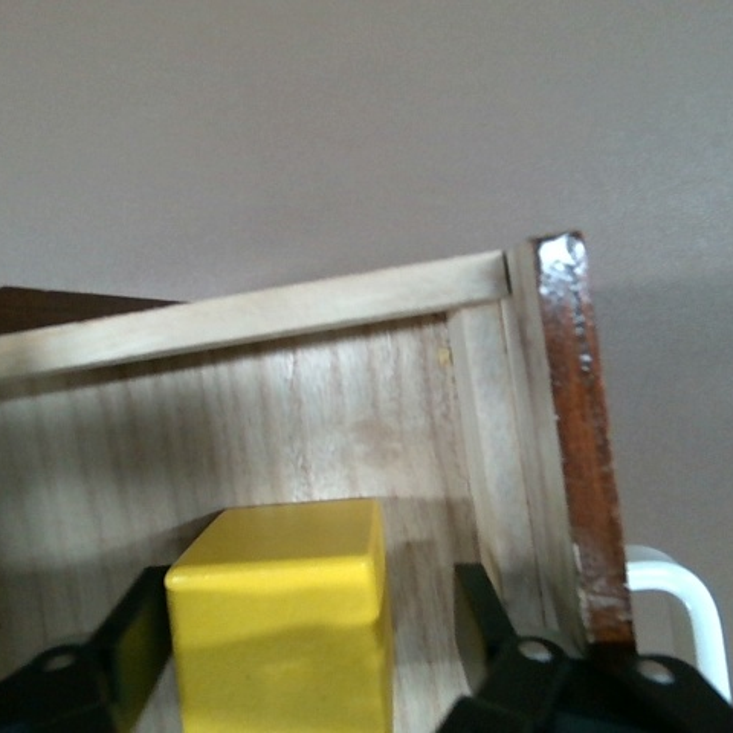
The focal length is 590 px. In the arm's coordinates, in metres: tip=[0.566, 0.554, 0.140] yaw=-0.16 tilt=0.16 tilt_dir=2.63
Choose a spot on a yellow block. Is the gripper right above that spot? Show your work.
Yellow block: at (272, 588)
Spot straight below the gripper: (314, 584)
Offset right in the image: about -0.003 m
Offset up in the image: about 0.012 m
Image right, in the arm's axes = (cos(yaw), sin(yaw)) = (cos(-0.16), sin(-0.16)) = (0.987, -0.159)
Image up, in the arm's axes = (-sin(yaw), cos(yaw)) = (0.159, 0.987)
Move = offset right * image right + offset up * image up = -0.003 * (0.987, -0.159) + 0.012 * (0.159, 0.987) = (-0.001, 0.012) m
New position = tip + move = (0.566, 0.554) + (-0.001, 0.012) = (0.565, 0.566) m
Length of the move = sqrt((-0.001)^2 + 0.012^2) = 0.012 m
Lined up (within 0.02 m)? 0.012 < 0.02, so yes
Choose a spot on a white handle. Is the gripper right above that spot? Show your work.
White handle: at (701, 603)
Spot straight below the gripper: (314, 584)
Offset right in the image: about 0.099 m
Offset up in the image: about 0.002 m
Image right, in the arm's axes = (cos(yaw), sin(yaw)) = (cos(-0.16), sin(-0.16)) = (0.987, -0.159)
Image up, in the arm's axes = (-sin(yaw), cos(yaw)) = (0.159, 0.987)
Move = offset right * image right + offset up * image up = 0.099 * (0.987, -0.159) + 0.002 * (0.159, 0.987) = (0.098, -0.014) m
New position = tip + move = (0.566, 0.554) + (0.098, -0.014) = (0.664, 0.540) m
Length of the move = sqrt(0.098^2 + (-0.014)^2) = 0.099 m
Lined up (within 0.02 m)? 0.099 >= 0.02, so no
